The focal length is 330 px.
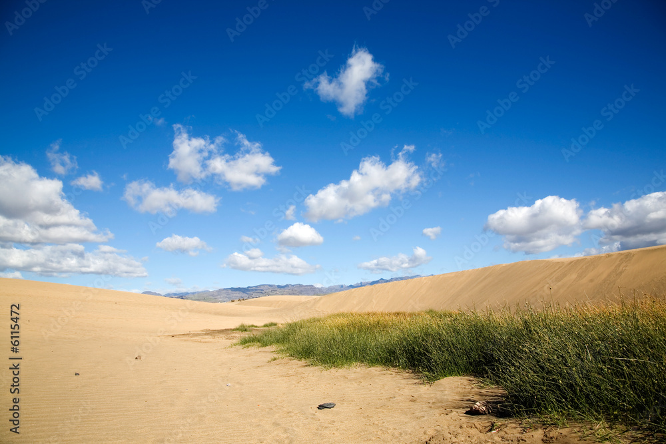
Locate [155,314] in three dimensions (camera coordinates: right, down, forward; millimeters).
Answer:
(-16502, 8607, 30375)

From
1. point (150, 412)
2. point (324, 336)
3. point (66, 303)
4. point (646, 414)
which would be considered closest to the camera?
point (646, 414)

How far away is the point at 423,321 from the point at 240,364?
5.39 m

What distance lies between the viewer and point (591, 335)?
4312 mm

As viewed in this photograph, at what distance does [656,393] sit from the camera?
10.1ft

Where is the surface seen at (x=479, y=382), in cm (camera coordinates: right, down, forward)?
(247, 270, 550)

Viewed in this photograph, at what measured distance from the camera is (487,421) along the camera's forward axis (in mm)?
3797

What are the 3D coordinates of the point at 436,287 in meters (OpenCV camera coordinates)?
(11.43, 7.28, 36.06)

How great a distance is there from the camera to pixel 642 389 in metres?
3.22

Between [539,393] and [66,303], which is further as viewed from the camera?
[66,303]

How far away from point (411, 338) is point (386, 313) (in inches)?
338

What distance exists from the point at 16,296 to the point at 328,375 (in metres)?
32.2

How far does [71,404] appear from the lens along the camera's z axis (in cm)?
568

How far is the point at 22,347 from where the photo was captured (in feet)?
37.2

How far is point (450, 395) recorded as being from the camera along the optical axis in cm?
516

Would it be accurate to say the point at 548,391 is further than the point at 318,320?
No

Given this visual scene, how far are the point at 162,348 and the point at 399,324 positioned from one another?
364 inches

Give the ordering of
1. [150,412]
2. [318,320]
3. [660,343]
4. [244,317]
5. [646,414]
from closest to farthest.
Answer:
1. [646,414]
2. [660,343]
3. [150,412]
4. [318,320]
5. [244,317]

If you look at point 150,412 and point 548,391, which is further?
point 150,412

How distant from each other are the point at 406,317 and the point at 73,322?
20.2 m

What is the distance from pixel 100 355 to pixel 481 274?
3193cm

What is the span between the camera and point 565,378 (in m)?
3.82

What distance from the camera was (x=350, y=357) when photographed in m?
8.61
